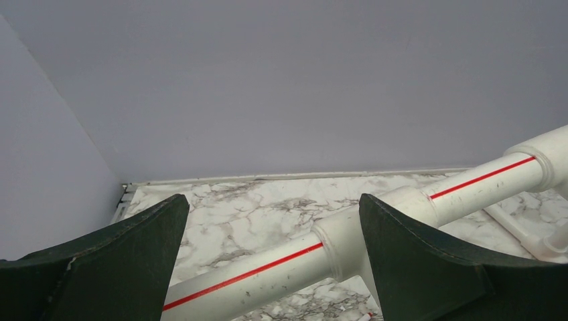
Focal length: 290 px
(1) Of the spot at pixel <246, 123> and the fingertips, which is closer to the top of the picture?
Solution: The spot at pixel <246, 123>
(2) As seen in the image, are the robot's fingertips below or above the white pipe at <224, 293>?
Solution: Above
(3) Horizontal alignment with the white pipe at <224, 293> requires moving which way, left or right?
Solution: Left
